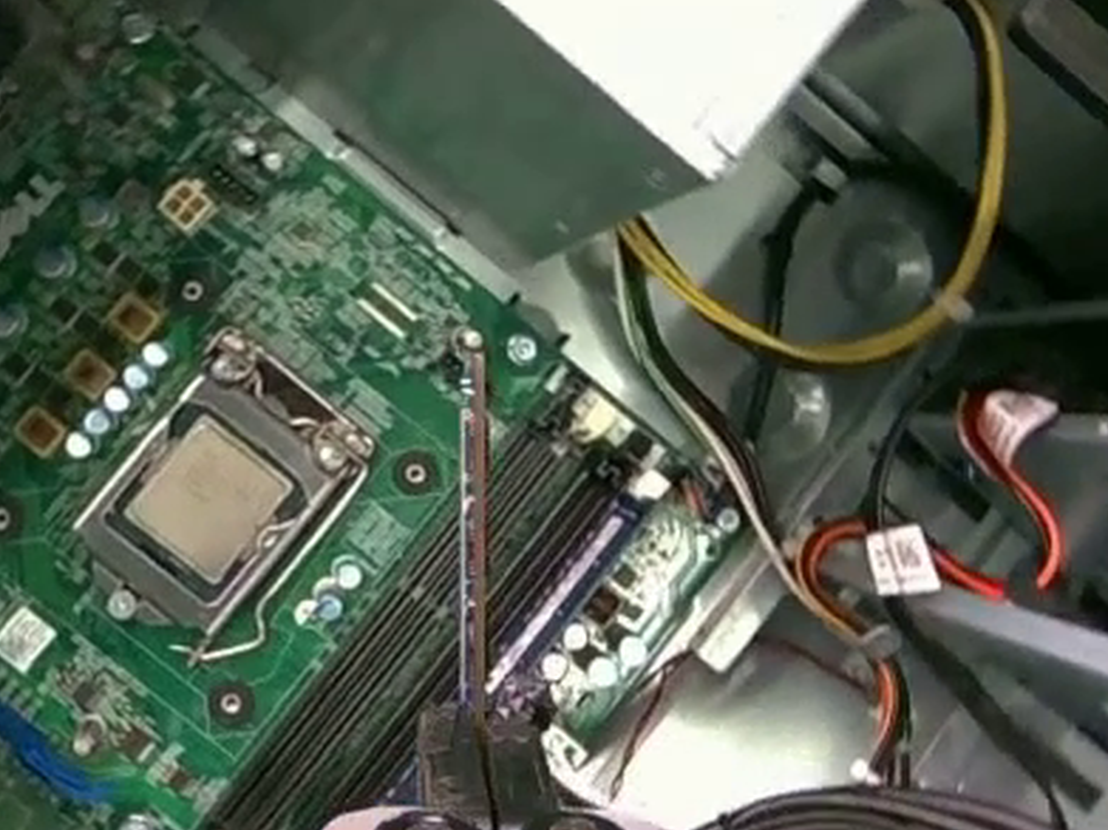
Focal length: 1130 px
### Find the true width of the processor socket. In inches, please. Roughly is fine. Digits only.
2

### Could you tell me how long the processor socket is in the real world in inches? Roughly is fine. Digits only.
3

### Compute the depth of the processor socket in camera coordinates. In inches, please. Roughly is fine. Digits only.
11

